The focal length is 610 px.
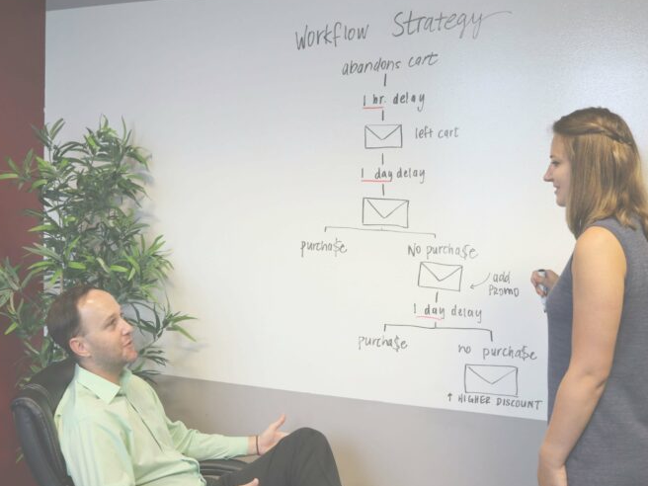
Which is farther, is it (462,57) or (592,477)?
(462,57)

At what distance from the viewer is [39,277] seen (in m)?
2.66

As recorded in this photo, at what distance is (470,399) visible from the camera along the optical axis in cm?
220

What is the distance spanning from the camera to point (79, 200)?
246 centimetres

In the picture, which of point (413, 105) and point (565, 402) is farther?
point (413, 105)

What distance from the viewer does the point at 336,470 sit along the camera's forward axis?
6.50ft

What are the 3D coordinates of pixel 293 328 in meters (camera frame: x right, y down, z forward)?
(-0.12, 0.34, 2.41)

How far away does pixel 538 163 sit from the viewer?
6.84 ft

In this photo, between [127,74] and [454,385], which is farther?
[127,74]

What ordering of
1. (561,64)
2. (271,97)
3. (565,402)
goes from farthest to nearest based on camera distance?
(271,97), (561,64), (565,402)

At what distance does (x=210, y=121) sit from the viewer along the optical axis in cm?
250

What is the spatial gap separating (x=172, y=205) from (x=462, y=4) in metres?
1.39

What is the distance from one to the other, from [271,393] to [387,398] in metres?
0.48

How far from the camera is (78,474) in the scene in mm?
1661

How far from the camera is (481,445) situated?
7.24 feet

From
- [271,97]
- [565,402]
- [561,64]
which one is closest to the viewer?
[565,402]

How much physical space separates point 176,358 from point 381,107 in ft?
4.42

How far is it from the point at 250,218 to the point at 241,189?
0.13 metres

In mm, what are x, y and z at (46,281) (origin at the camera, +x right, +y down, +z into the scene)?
(-1192, 164, 2599)

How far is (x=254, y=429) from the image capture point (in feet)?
8.23

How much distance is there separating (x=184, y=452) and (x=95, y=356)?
0.50 meters

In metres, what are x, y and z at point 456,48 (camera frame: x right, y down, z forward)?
(0.47, -0.69, 2.16)

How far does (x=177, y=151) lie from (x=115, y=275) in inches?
22.9
